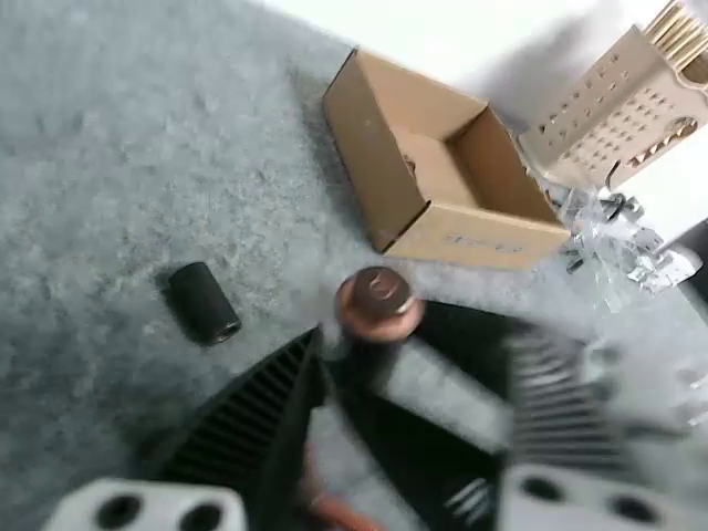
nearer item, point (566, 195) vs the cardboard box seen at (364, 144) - The cardboard box seen at (364, 144).
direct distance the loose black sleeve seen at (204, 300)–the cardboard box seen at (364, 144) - 17.1 cm.
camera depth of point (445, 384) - 26.7 cm.
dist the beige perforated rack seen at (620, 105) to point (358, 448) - 50.5 cm.
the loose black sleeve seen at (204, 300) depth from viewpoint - 20.6 cm.
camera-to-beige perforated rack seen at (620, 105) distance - 54.5 cm.
